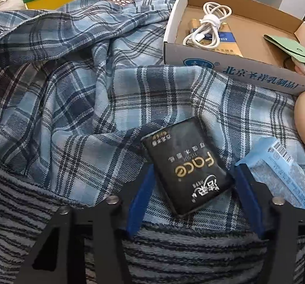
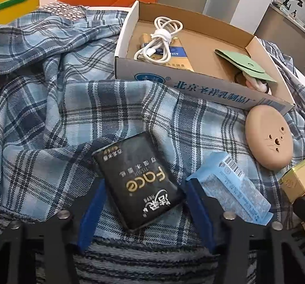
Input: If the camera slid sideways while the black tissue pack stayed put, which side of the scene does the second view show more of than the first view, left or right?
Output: Right.
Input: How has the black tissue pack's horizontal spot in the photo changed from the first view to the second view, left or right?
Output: Left.
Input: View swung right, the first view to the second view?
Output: Yes.
